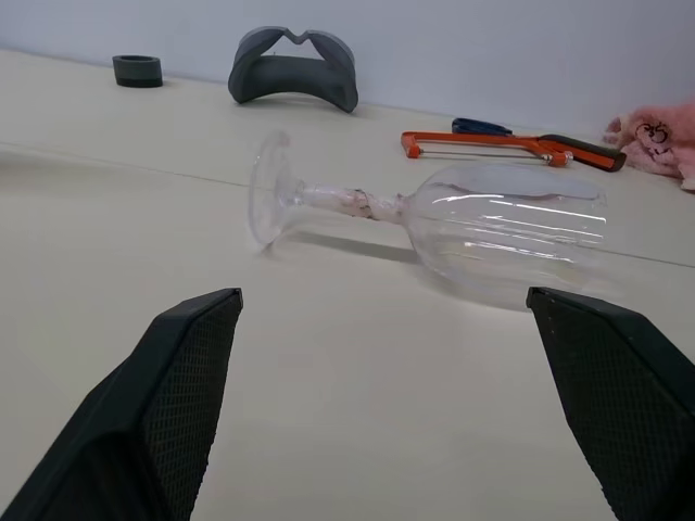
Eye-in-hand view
Along the camera's viewing axis, the spot at pixel (193, 490) is 7 centimeters out.
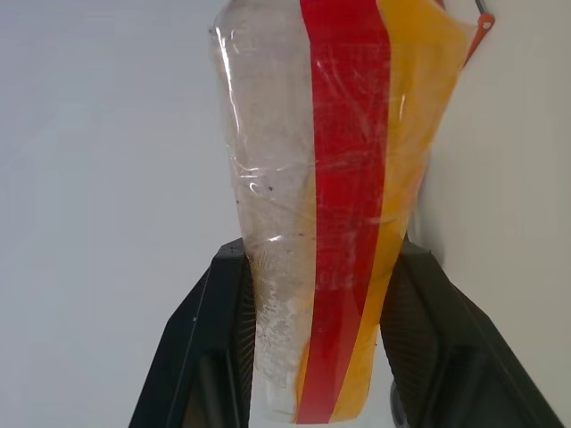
Along the camera's viewing axis, the spot at pixel (416, 179) is 7 centimeters out.
